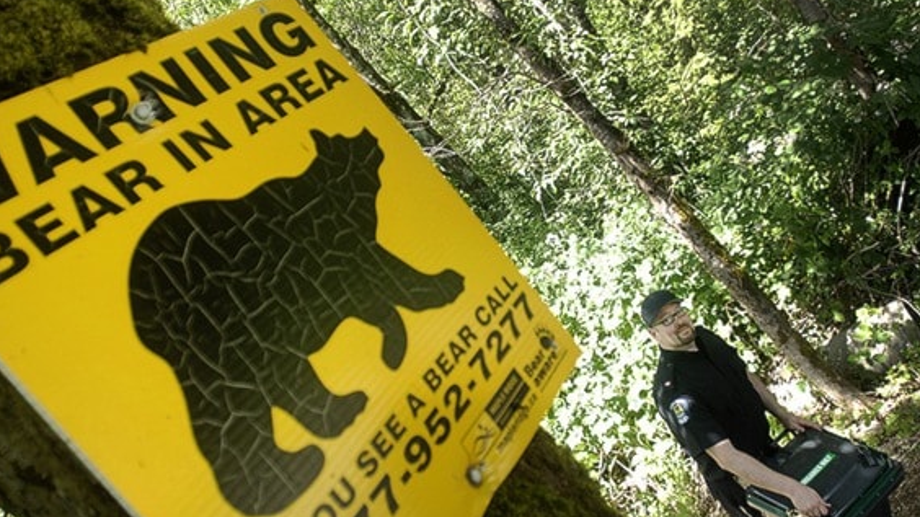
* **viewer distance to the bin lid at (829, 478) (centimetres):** 353
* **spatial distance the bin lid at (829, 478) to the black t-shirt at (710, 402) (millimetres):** 549
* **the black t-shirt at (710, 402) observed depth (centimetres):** 373
